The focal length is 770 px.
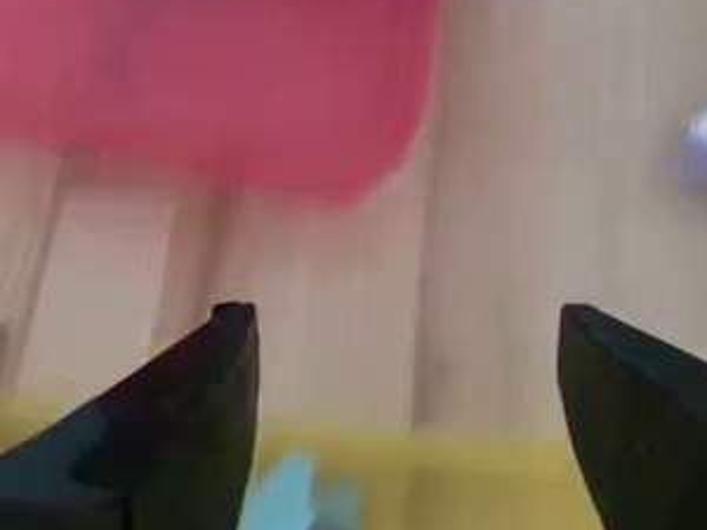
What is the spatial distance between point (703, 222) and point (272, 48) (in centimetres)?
17.7

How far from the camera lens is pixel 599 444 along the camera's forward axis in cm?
9.4

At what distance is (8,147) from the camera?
27.3 centimetres

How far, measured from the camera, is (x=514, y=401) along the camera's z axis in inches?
10.28

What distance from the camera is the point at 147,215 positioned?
0.885ft

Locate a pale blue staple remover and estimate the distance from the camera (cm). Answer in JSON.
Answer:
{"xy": [291, 524], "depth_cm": 20.5}

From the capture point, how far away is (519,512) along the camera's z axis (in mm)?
253

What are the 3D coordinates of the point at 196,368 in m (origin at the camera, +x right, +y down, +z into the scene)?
(-0.017, 0.011, 0.083)

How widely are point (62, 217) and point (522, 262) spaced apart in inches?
6.49

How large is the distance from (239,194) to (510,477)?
13.3 centimetres

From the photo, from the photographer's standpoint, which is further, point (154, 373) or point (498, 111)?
point (498, 111)

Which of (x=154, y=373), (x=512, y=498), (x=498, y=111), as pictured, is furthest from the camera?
(x=498, y=111)

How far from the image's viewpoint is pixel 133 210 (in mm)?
271

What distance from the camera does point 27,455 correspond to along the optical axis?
2.56 inches

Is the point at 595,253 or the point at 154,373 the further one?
the point at 595,253

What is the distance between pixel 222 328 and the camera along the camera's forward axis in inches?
3.79

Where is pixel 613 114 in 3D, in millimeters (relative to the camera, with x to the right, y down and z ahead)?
(100, -58, 290)

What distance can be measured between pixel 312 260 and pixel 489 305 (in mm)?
64
